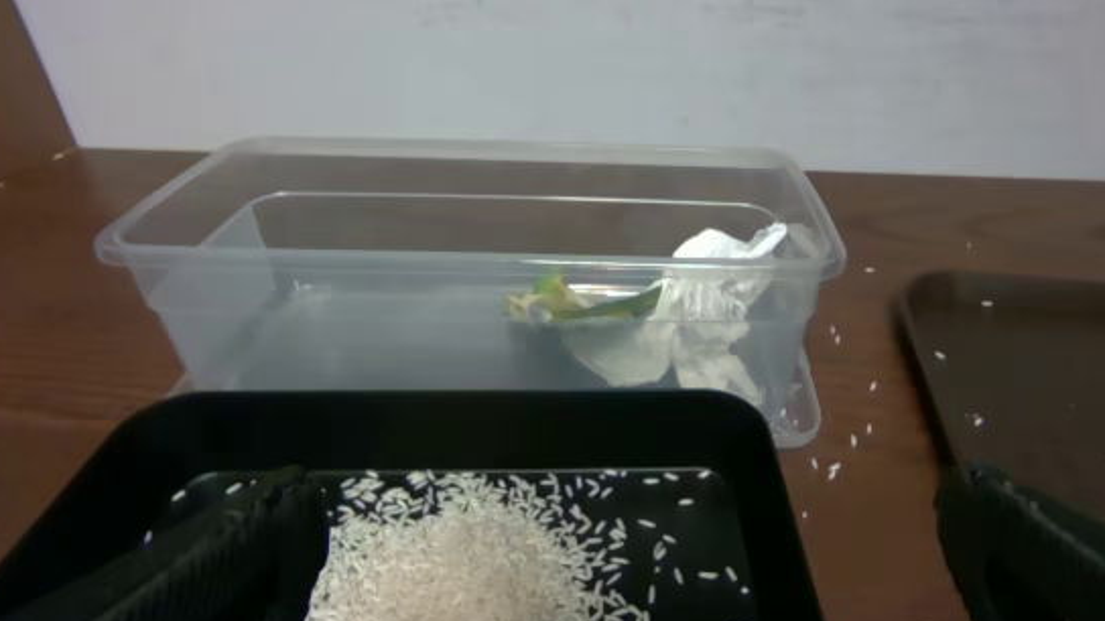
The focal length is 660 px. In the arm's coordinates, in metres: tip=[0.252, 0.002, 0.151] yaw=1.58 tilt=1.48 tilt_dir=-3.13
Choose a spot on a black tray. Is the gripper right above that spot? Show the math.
Black tray: at (206, 439)
Spot straight below the gripper: below the picture
Error right in the picture ~ -0.182 m
Error up in the picture ~ 0.143 m
Picture right, in the arm's axes = (cos(yaw), sin(yaw)) = (cos(1.58), sin(1.58)) = (-0.009, 1.000)
Picture up, in the arm's axes = (-sin(yaw), cos(yaw)) = (-1.000, -0.009)
Move = error right * picture right + error up * picture up = -0.182 * (-0.009, 1.000) + 0.143 * (-1.000, -0.009) = (-0.141, -0.183) m
Target = tip + move = (0.252, 0.002) + (-0.141, -0.183) = (0.111, -0.181) m
Distance to move = sqrt((-0.141)**2 + (-0.183)**2) = 0.231 m
Lined up (within 0.02 m)? 0.231 >= 0.02, so no
